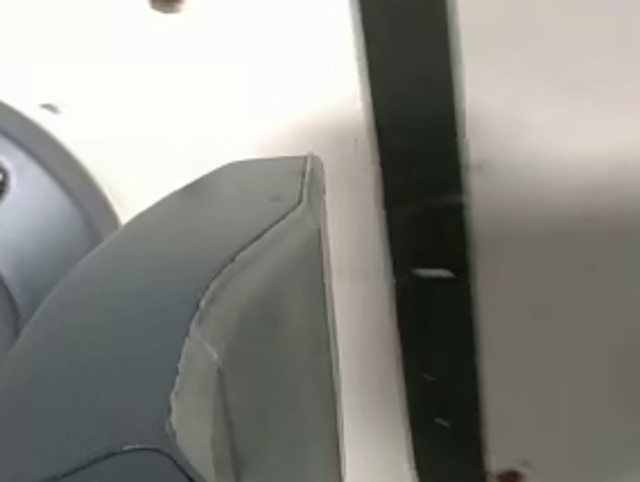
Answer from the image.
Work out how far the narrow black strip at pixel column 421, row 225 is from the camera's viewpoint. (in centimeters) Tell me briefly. 20.4 centimeters.
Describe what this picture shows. A grey, curved gripper part is seen close up in front of a pale surface, with a long black strip running from top to bottom and a few small dark reddish-brown spots.
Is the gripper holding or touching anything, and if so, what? Nothing that can be clearly seen
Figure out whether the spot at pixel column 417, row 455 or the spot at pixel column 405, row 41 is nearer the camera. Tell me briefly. It's the spot at pixel column 405, row 41.
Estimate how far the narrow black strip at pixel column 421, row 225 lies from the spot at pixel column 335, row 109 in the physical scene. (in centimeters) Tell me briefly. Around 3.3 centimeters, point to point.
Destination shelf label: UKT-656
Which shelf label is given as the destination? The destination shelf label is UKT-656.
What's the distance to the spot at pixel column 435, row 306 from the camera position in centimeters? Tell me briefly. Close to 21.4 centimeters.
